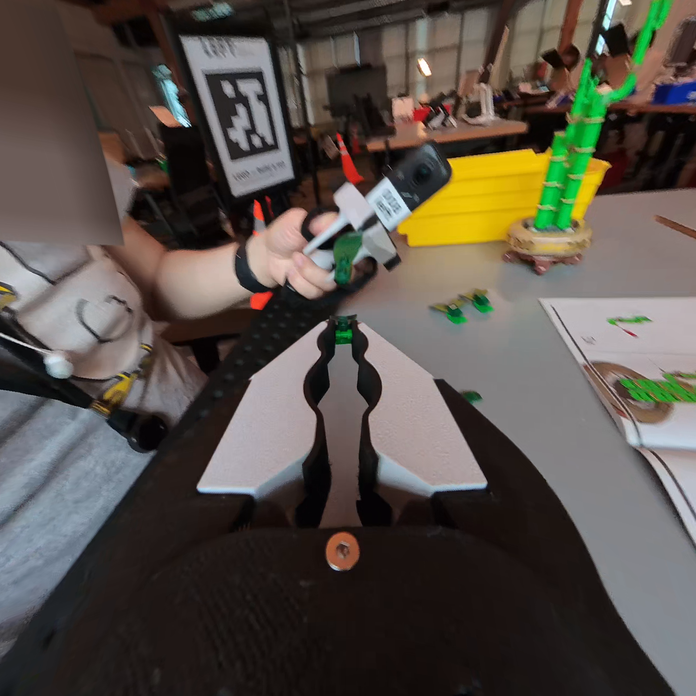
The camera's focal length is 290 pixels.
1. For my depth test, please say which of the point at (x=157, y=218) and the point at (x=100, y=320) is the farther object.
point at (x=157, y=218)
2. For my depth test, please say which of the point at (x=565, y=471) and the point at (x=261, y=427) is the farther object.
point at (x=565, y=471)
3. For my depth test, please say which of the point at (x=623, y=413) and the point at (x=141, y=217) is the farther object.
point at (x=141, y=217)
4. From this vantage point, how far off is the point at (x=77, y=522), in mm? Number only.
210
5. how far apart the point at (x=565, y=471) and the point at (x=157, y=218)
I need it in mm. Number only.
2966
